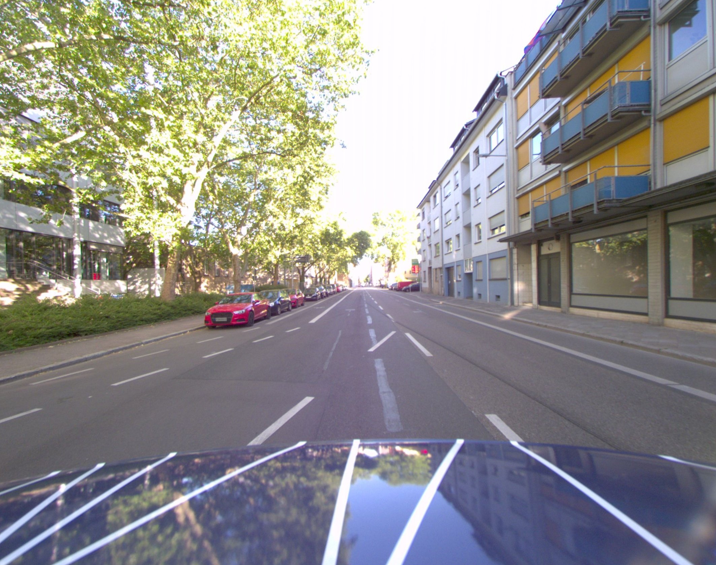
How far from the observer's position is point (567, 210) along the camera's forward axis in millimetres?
10836

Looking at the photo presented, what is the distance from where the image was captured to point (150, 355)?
27.2 ft

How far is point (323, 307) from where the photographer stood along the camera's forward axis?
2261 centimetres

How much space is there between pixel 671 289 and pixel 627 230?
2352mm

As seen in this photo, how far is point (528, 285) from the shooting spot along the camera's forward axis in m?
16.9

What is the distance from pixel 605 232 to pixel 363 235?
38.0 metres

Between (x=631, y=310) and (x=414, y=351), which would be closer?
(x=414, y=351)

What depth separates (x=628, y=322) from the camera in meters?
10.1

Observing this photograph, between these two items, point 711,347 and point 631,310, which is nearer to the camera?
point 711,347

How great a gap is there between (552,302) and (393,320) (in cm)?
735

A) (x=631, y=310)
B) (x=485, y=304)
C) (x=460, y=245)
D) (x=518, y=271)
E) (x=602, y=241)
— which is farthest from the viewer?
(x=460, y=245)

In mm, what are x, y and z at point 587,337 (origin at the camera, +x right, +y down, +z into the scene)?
(6606, 1583, 8800)

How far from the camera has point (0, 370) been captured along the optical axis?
6570mm

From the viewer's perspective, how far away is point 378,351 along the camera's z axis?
7618 millimetres

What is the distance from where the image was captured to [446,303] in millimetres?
23793

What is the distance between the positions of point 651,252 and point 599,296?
4177mm

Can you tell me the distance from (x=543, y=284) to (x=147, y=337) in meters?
17.0

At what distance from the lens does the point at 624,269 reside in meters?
12.8

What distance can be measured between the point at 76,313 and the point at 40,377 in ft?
18.3

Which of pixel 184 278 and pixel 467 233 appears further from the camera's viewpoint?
pixel 184 278

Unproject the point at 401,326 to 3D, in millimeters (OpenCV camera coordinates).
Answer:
(1680, 1702, 11746)

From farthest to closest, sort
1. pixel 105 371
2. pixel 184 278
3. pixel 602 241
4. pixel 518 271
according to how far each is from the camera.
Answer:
1. pixel 184 278
2. pixel 518 271
3. pixel 602 241
4. pixel 105 371

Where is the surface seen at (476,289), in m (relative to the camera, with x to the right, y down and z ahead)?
(9.03, 0.54, 23.34)
